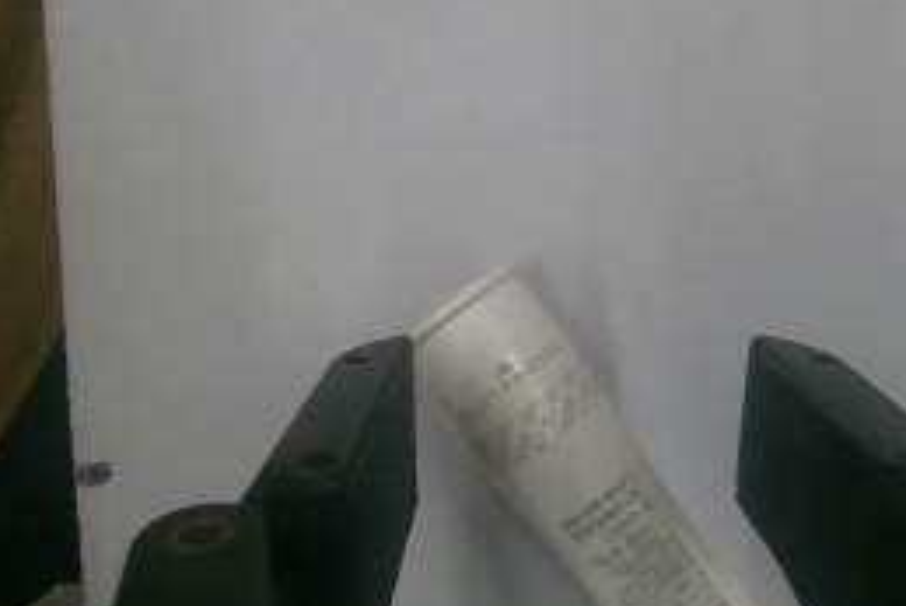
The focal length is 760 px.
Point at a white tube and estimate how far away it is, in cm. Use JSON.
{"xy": [508, 383], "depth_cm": 11.0}
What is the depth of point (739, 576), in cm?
13.7
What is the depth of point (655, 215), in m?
0.136
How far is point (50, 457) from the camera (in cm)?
23.5
